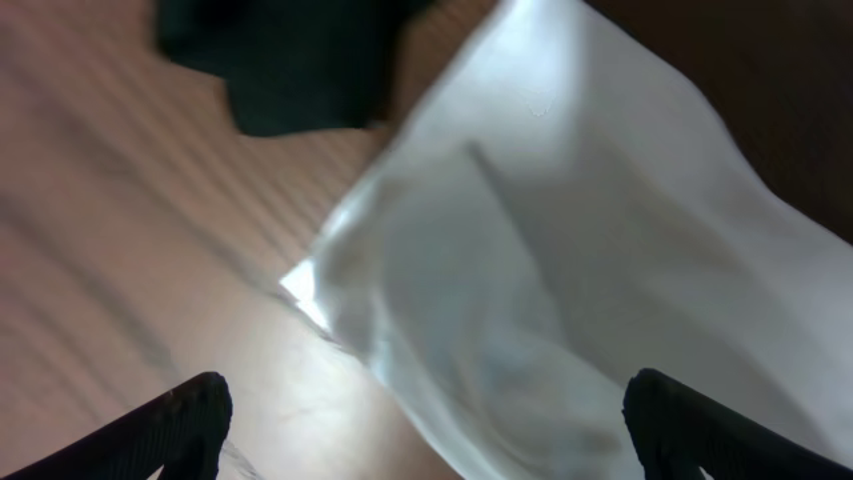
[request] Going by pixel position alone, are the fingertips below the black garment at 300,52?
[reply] yes
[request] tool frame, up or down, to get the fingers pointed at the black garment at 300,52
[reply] up
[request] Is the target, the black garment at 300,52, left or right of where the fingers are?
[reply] left
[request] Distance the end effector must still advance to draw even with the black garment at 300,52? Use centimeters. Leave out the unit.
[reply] 5.1
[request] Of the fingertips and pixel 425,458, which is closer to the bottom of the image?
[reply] pixel 425,458
